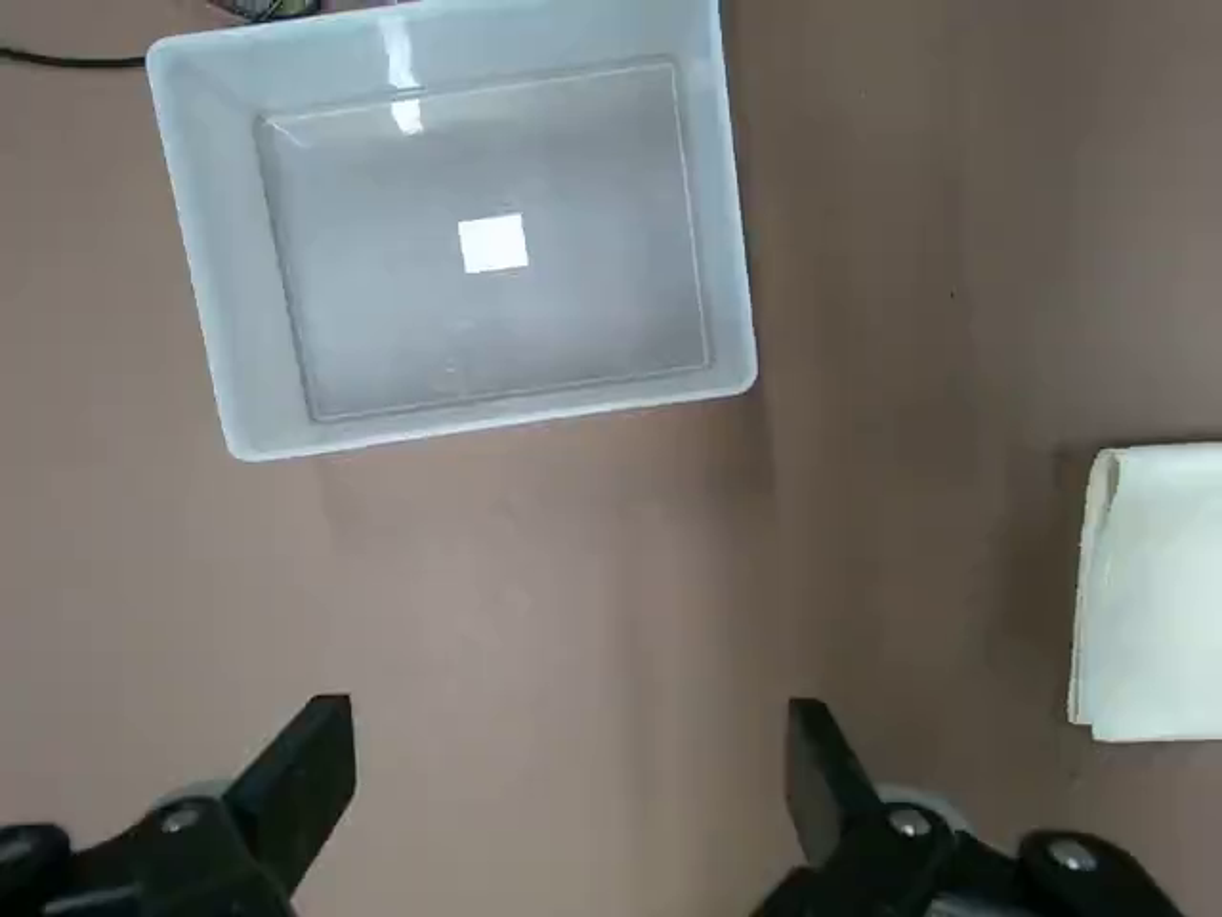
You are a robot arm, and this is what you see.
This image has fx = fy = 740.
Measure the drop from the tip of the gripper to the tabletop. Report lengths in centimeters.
39.1 centimeters.
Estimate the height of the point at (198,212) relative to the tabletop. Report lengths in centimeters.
8.9 centimeters.
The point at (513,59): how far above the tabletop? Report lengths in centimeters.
1.8 centimeters.
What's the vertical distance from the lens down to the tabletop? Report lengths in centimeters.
53.9 centimeters.
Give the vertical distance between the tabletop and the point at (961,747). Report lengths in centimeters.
0.0 centimeters.
